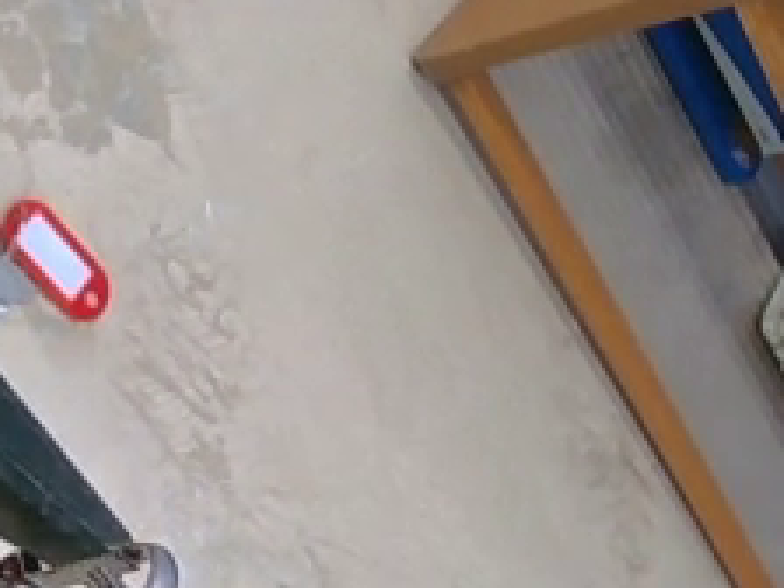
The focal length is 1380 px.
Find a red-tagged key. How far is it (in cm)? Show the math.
Location: (43, 246)
Endpoints: (12, 211), (103, 313)
Span in the image = √((103 − 12)² + (313 − 211)²) = 137 px
Actual span ≈ 4.7 cm
Depth = focal length × actual span ÷ span in the image = 1380 × 4.7 ÷ 137 = 47.3 cm
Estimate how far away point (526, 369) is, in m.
0.62
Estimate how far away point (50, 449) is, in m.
0.14
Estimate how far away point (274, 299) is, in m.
0.53
